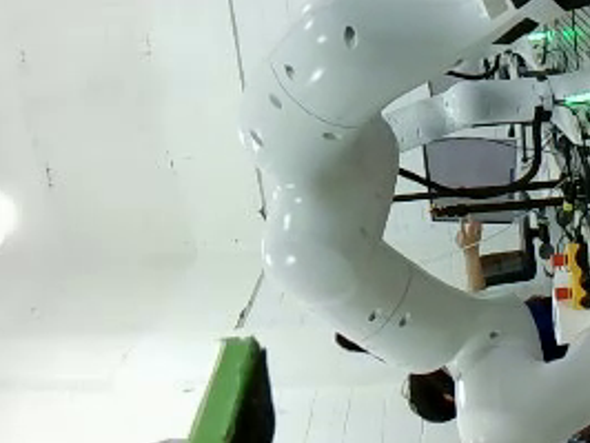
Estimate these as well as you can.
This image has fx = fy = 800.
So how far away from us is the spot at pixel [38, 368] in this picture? 4.04 meters
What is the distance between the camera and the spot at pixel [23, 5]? 4.16 meters
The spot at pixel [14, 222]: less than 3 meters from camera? no
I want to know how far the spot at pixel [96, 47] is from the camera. 4.26 meters
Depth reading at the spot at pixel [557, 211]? 2.44 meters
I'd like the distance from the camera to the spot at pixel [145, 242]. 4.75 meters
